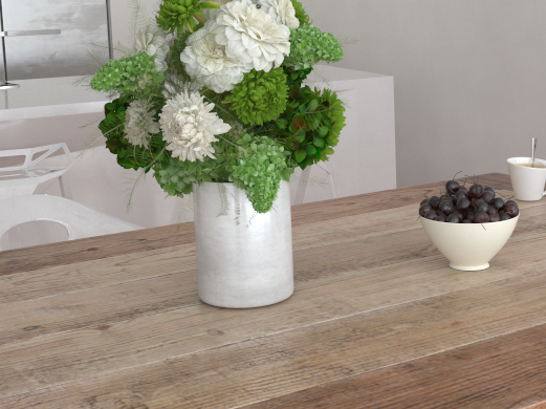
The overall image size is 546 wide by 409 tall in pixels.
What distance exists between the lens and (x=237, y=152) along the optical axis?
3.53 ft

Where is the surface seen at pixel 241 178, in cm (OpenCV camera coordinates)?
(-4, -3, 114)

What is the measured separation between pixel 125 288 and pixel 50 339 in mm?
209

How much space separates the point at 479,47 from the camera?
12.2 feet

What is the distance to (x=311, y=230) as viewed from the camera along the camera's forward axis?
64.9 inches

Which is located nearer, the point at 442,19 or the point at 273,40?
the point at 273,40

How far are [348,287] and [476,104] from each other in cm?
266

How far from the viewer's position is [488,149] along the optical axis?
3.78m

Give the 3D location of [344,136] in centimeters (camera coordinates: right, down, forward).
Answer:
(26, -25, 339)

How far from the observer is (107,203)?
3.05 meters

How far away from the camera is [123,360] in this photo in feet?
3.49

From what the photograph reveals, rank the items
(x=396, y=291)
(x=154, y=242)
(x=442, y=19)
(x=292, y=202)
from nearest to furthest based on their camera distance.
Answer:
(x=396, y=291) → (x=154, y=242) → (x=292, y=202) → (x=442, y=19)

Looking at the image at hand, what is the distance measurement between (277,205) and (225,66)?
0.67 ft

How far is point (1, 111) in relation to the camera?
2.76m

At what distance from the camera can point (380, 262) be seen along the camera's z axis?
1.42 m

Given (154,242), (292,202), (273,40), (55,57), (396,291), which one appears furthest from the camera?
(55,57)

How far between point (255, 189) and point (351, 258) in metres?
0.36

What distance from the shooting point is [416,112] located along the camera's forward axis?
13.6 feet

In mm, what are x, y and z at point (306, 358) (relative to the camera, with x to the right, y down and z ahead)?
(37, 169, 1045)

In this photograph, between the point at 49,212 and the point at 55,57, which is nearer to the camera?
the point at 49,212

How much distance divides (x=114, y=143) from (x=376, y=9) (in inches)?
129

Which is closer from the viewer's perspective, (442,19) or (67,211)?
(67,211)

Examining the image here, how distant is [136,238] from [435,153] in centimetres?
263
